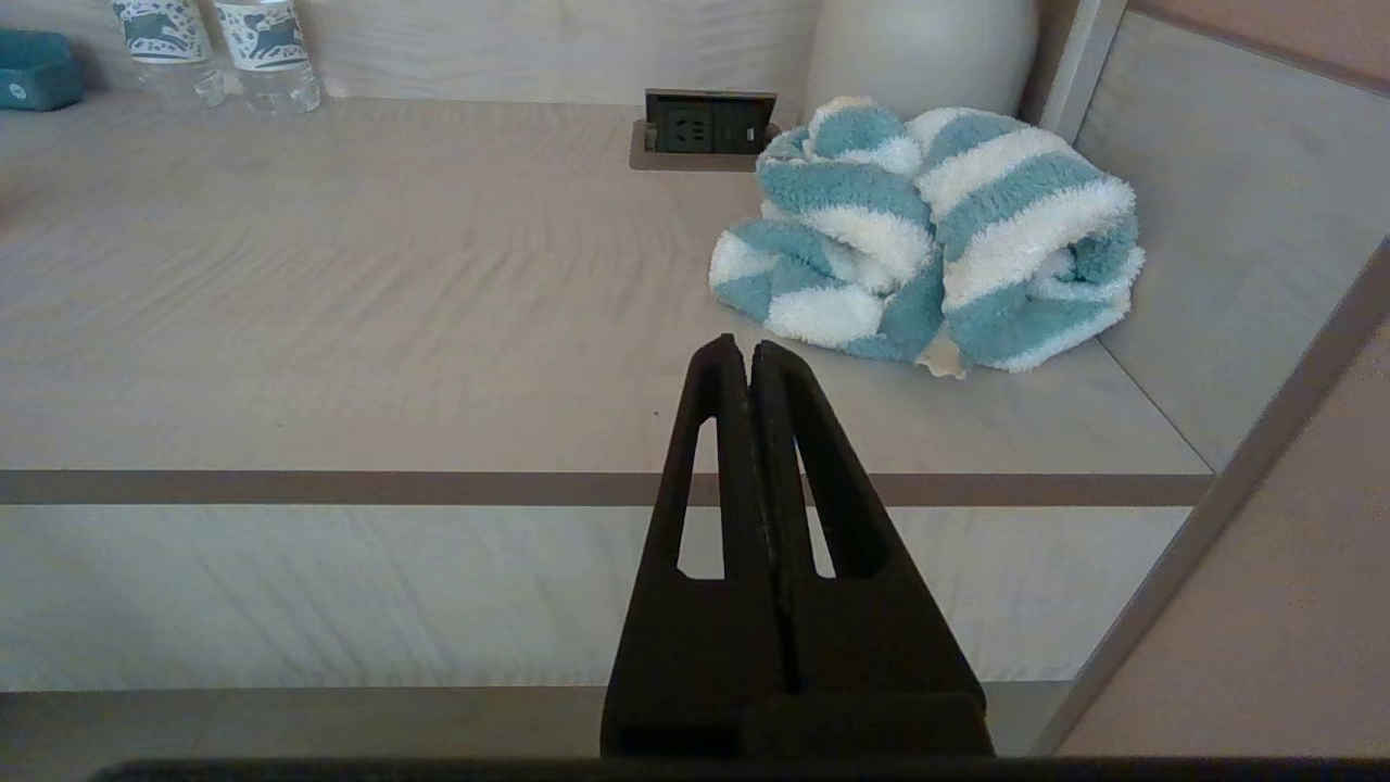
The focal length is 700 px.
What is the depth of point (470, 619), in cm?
36.2
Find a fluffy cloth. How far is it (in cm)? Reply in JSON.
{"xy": [938, 251], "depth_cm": 35.0}
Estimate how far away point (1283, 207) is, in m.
0.282
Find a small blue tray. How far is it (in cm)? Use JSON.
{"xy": [40, 74], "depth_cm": 63.0}
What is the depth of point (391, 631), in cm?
36.5
